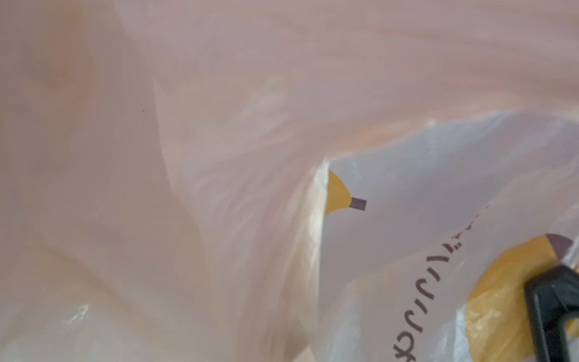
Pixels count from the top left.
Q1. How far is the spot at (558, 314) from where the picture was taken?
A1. I'd say 15.0 cm.

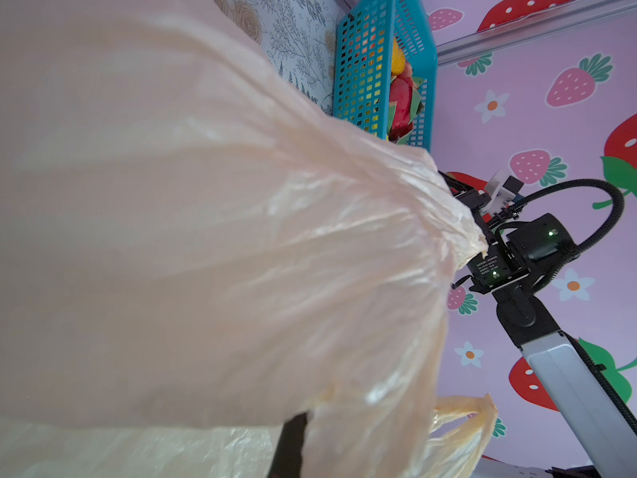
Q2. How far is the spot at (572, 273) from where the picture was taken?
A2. I'd say 57.0 cm.

